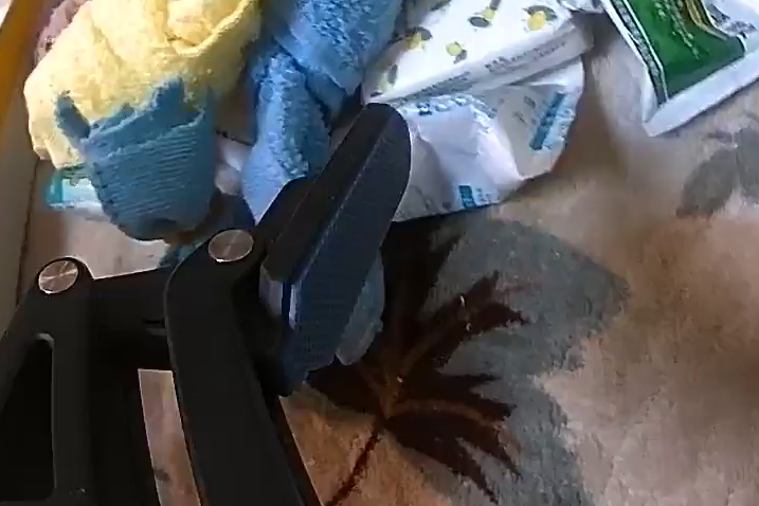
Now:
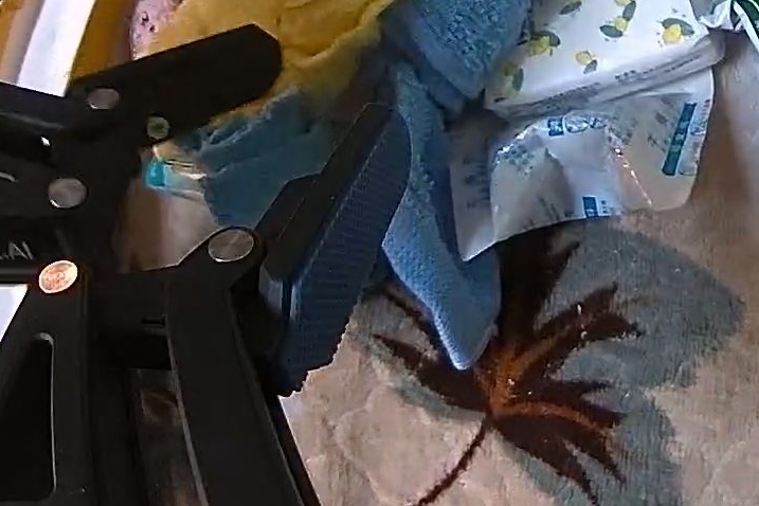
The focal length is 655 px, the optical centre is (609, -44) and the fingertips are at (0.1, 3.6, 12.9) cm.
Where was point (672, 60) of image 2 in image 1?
[539, 46]
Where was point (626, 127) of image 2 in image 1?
[492, 104]
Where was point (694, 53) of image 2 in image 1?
[560, 39]
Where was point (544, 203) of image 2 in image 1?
[421, 194]
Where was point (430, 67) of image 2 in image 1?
[307, 58]
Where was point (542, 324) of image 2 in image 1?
[426, 318]
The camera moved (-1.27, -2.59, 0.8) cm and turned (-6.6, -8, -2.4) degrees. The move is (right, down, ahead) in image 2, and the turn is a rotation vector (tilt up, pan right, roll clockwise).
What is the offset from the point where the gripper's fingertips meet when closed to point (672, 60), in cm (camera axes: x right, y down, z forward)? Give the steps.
Match in image 1: (539, 46)
Lens distortion: small
Corrected for the turn = (539, 46) rotated by (6.6, 8, 2.4) degrees = (629, -31)
Disparity in y = -31 - 60 = -91 px
Pixels from centre = -31 - (-44) = 13 px
Depth = (focal length * move down - pixels from centre * move ahead) / disparity = (655 * (-2.59) - 13 * 0.8) / (-91) = (-1696.45 - 10.4) / (-91) = -1706.85 / (-91) = 18.8 cm
Right of the camera = (x - centre x) * depth / focal length = (672 - 609) * 18.8 / 655 = 1.8 cm
Down from the camera = (y - centre y) * depth / focal length = (60 - (-44)) * 18.8 / 655 = 3.0 cm
Offset = (right, down, depth) - fingertips = (1.8, 3.0, 18.8) - (0.1, 3.6, 12.9) = (1.7, -0.6, 5.9) cm
Between the fingers? no
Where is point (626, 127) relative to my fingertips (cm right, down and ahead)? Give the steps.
Match in image 1: (492, 104)
Lens distortion: small
Corrected for the turn = (492, 104) rotated by (6.6, 8, 2.4) degrees = (582, 22)
Disparity in y = 22 - 127 = -105 px
Pixels from centre = 22 - (-44) = 66 px
Depth = (focal length * move down - pixels from centre * move ahead) / disparity = (655 * (-2.59) - 66 * 0.8) / (-105) = (-1696.45 - 52.8) / (-105) = -1749.25 / (-105) = 16.7 cm
Right of the camera = (x - centre x) * depth / focal length = (626 - 609) * 16.7 / 655 = 0.4 cm
Down from the camera = (y - centre y) * depth / focal length = (127 - (-44)) * 16.7 / 655 = 4.4 cm
Offset = (right, down, depth) - fingertips = (0.4, 4.4, 16.7) - (0.1, 3.6, 12.9) = (0.3, 0.8, 3.8) cm
Between the fingers? no
